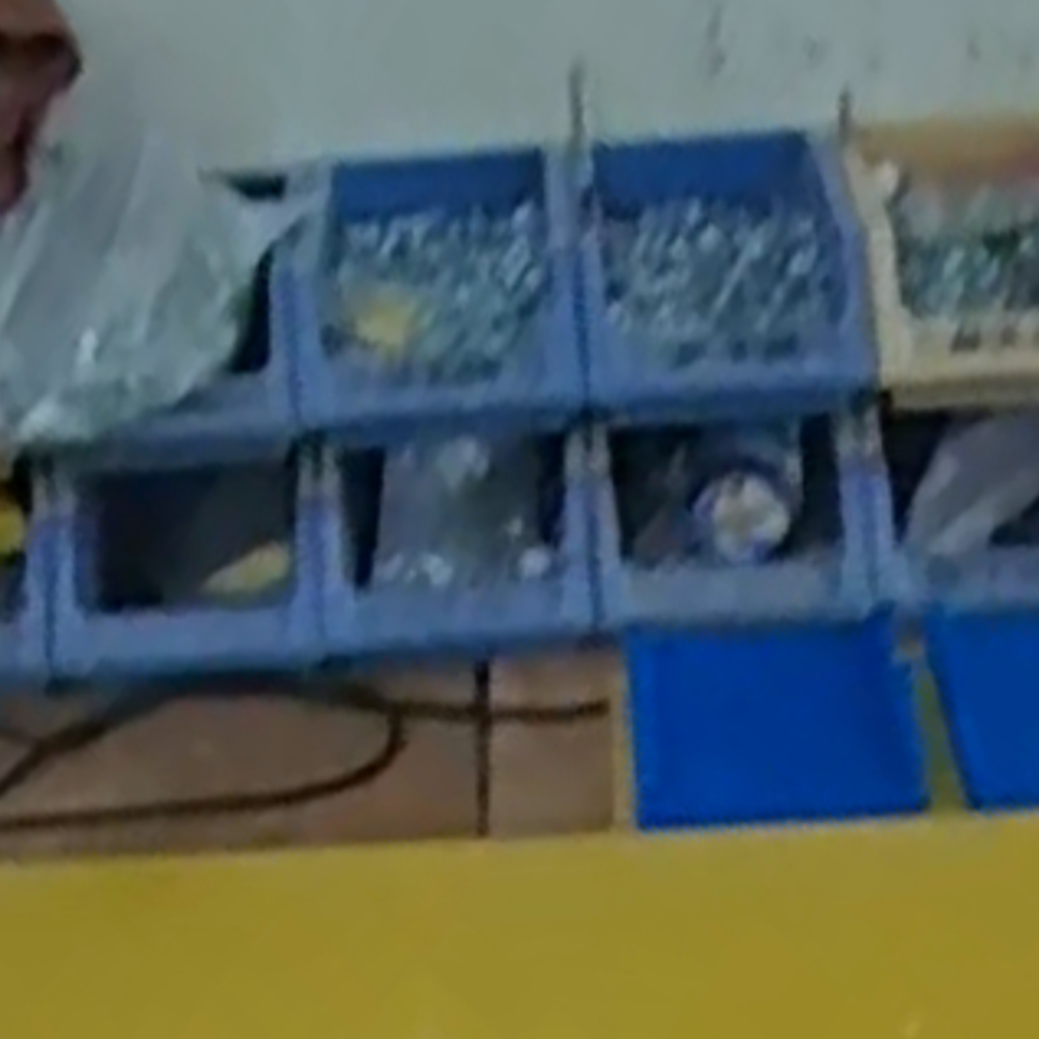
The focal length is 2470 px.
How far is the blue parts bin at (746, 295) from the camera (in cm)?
117.5
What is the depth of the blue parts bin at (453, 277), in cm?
117.3
